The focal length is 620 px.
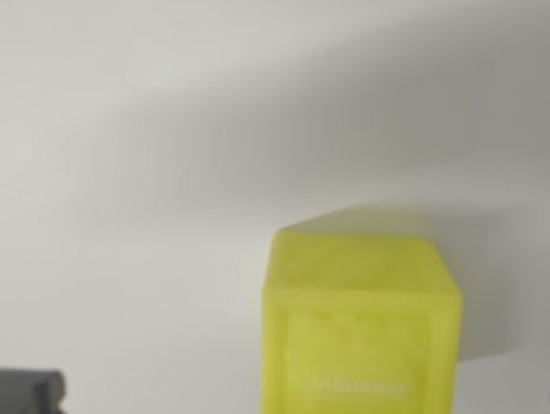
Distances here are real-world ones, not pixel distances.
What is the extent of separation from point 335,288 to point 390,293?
0.049ft

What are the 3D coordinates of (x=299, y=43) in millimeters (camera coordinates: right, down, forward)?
(8, -52, 199)

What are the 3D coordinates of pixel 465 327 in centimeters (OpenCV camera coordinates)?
(6.9, 4.4, 21.9)

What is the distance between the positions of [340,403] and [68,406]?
11.8 centimetres

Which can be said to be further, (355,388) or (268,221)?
(268,221)

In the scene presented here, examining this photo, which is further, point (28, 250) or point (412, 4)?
point (28, 250)

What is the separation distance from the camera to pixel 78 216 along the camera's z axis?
21.9cm

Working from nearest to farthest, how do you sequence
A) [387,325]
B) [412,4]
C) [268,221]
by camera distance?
[387,325] → [412,4] → [268,221]

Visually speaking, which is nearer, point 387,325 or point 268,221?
point 387,325

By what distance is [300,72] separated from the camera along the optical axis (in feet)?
0.66

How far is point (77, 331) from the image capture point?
0.23 metres

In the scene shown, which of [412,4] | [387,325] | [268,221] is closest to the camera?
[387,325]

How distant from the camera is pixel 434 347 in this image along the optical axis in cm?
16.6

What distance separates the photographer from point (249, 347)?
0.745 ft

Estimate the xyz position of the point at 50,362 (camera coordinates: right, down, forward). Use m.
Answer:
(-0.083, 0.057, 0.234)

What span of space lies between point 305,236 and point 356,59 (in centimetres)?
6.1

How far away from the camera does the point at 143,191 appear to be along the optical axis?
215mm

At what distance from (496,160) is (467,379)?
8.2 cm

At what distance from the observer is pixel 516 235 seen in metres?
0.21

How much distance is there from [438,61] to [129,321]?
0.14 m

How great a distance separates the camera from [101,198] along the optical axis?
217 mm

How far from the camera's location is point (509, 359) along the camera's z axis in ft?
0.72

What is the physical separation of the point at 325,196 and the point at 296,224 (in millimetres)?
14
